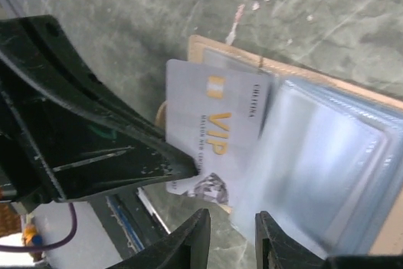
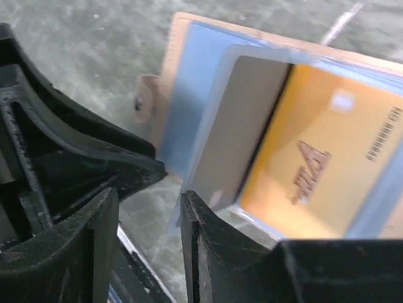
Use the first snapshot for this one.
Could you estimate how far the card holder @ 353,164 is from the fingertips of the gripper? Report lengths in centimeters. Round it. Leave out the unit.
6
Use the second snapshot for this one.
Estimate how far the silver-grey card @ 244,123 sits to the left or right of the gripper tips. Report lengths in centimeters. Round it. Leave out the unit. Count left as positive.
-4
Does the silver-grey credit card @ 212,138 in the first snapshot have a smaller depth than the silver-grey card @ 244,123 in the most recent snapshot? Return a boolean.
false
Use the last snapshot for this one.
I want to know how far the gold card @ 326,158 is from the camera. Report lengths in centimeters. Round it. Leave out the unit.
16
